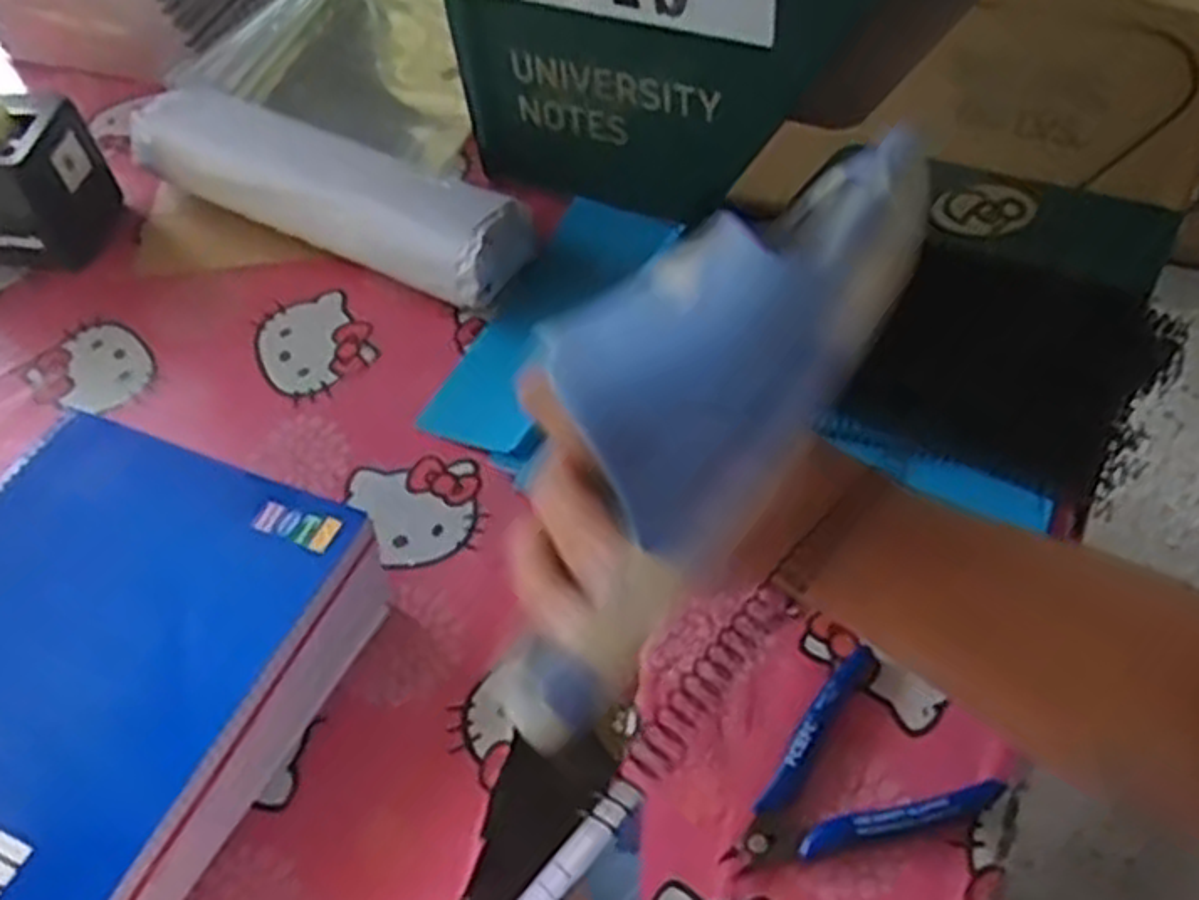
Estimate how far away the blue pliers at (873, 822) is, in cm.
48.5
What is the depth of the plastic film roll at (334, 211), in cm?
72.0
